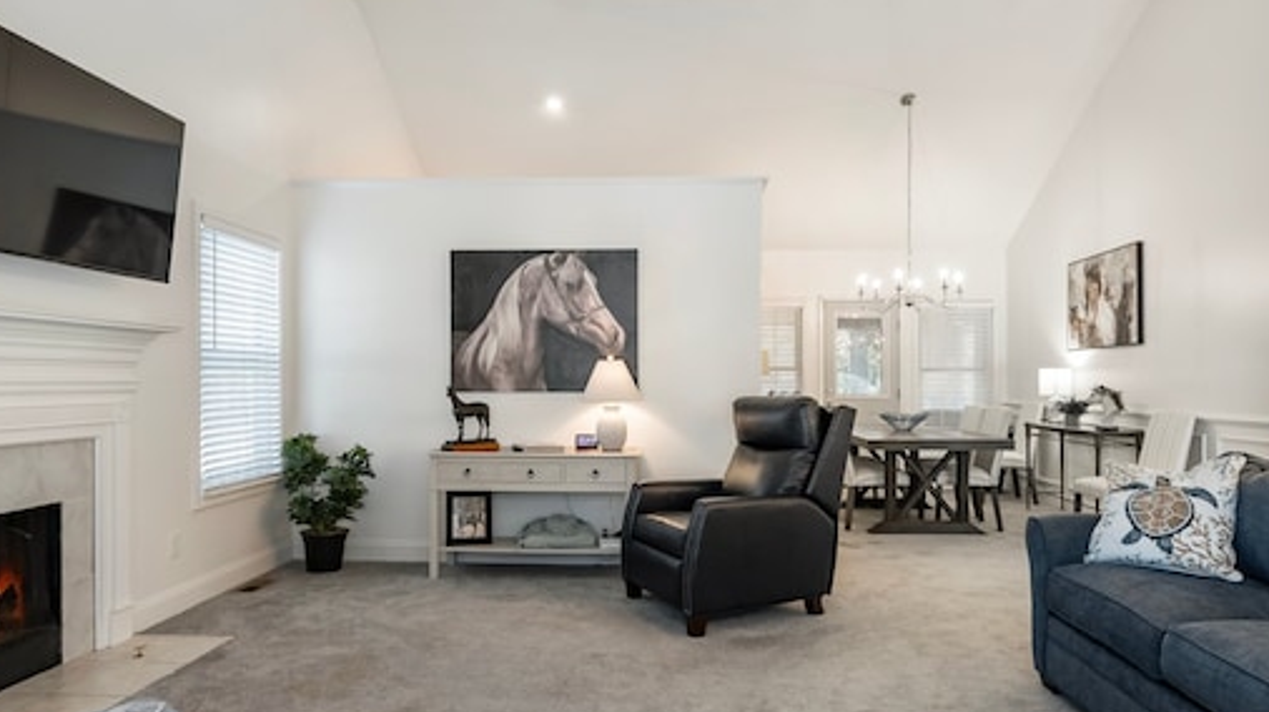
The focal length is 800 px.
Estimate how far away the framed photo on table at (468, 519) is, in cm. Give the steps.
Edge pixels: (468, 491), (468, 546)
Physical size ≈ 31.5 cm
Apparent size = 546 − 491 = 55 px
Distance from the camera = focal length × physical size / apparent size = 800 × 31.5 / 55 = 458.2 cm
